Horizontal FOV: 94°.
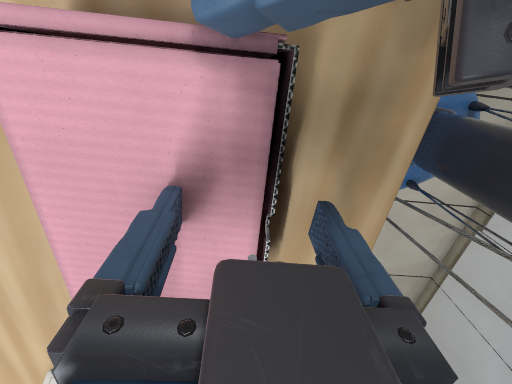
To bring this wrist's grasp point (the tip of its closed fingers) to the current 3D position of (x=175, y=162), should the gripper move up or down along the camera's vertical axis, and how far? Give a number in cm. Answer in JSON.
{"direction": "up", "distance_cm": 3.0}

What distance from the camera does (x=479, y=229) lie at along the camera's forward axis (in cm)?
119.4

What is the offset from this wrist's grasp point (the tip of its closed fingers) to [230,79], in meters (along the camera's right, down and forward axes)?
(-0.008, -0.068, -0.040)

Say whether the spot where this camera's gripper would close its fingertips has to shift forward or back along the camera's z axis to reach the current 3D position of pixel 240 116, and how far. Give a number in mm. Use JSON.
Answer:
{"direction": "back", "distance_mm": 32}

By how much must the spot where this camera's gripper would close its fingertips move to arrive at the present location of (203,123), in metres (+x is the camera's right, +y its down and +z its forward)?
(-0.024, -0.050, -0.030)

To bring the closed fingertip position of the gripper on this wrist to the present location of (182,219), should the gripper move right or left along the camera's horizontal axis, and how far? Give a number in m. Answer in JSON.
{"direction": "left", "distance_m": 0.044}

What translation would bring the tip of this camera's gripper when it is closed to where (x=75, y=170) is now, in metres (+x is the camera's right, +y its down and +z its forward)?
(-0.105, -0.026, -0.013)

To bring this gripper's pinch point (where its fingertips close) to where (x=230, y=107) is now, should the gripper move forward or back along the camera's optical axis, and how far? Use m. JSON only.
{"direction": "back", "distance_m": 0.034}

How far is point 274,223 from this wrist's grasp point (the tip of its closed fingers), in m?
0.12

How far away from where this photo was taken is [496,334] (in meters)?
1.05

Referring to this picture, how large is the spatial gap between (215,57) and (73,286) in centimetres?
20.7

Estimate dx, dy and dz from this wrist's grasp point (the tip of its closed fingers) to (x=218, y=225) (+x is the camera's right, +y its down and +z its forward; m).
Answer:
(-0.021, 0.009, 0.001)

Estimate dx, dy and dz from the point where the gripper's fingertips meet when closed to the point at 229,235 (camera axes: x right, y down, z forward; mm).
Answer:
(-14, 17, 5)

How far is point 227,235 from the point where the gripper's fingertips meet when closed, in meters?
0.02

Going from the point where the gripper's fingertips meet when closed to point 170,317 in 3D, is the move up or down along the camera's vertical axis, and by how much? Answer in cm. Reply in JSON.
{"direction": "down", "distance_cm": 2.0}

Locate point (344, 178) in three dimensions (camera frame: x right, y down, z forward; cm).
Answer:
(9.1, -1.4, 24.7)

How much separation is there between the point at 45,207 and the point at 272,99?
16.3cm

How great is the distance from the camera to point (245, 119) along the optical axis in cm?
12.6

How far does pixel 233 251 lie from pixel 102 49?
0.14 meters

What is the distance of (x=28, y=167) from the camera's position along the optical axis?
0.14 metres
